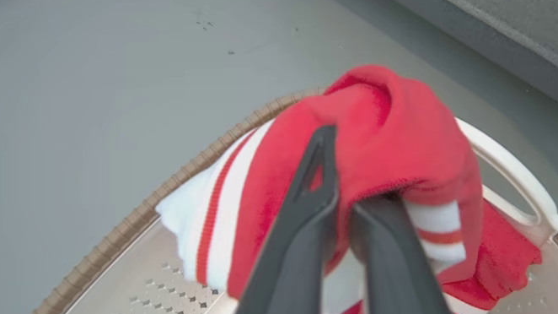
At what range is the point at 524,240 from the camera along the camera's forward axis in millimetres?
221

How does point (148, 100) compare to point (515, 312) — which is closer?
point (515, 312)

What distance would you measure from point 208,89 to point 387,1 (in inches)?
8.96

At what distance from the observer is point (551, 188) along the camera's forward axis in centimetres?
35.2

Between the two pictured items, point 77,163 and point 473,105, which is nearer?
point 473,105

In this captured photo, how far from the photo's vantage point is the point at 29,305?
390 millimetres

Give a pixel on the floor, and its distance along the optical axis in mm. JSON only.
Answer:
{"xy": [45, 80], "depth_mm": 487}

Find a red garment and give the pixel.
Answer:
[399, 138]

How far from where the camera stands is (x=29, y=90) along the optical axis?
1.587 feet

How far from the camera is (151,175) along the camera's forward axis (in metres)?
0.42

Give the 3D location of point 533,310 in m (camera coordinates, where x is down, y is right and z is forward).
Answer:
(0.093, 0.154, 0.239)

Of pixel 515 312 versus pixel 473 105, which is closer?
pixel 515 312

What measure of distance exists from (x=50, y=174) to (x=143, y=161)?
94 millimetres

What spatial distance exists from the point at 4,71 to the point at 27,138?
105 mm

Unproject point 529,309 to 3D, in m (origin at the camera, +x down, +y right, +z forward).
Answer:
(0.094, 0.154, 0.243)

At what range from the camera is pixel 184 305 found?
313 millimetres

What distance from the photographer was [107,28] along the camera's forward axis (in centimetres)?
50.5

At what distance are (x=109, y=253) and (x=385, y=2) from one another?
0.38 m

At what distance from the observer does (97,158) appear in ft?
1.43
